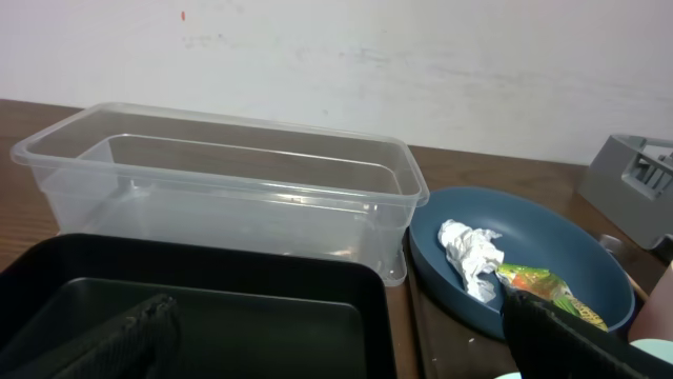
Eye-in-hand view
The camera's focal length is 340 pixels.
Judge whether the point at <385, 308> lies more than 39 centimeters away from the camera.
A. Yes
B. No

B. No

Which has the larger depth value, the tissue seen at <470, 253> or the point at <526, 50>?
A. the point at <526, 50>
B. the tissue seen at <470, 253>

A. the point at <526, 50>

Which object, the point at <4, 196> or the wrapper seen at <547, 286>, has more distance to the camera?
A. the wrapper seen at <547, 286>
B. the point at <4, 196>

B. the point at <4, 196>

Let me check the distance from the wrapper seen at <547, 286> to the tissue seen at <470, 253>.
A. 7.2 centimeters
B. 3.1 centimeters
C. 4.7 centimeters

A. 7.2 centimeters

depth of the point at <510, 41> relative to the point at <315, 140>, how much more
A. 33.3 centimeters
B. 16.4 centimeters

B. 16.4 centimeters

